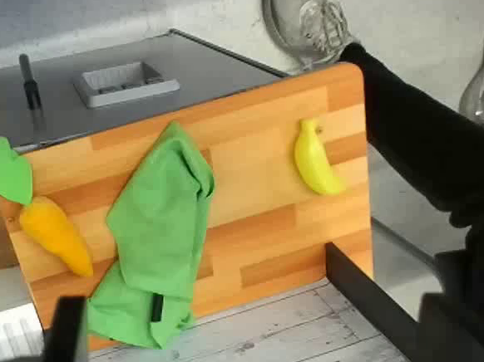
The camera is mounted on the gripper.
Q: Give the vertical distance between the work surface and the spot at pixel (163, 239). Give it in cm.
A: 2.3cm.
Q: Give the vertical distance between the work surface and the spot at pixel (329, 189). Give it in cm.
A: 1.6cm.
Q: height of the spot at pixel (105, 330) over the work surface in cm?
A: 1.6cm.
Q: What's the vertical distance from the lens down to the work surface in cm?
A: 57.8cm.
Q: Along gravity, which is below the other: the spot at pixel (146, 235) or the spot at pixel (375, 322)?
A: The spot at pixel (146, 235).
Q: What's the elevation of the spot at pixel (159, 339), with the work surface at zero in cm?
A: 2.5cm.
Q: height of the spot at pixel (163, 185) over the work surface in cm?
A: 2.1cm.
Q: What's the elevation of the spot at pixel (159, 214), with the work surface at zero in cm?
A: 2.4cm.
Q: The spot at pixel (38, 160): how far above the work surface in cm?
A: 0.0cm.
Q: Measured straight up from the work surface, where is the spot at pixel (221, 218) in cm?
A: 0.0cm.
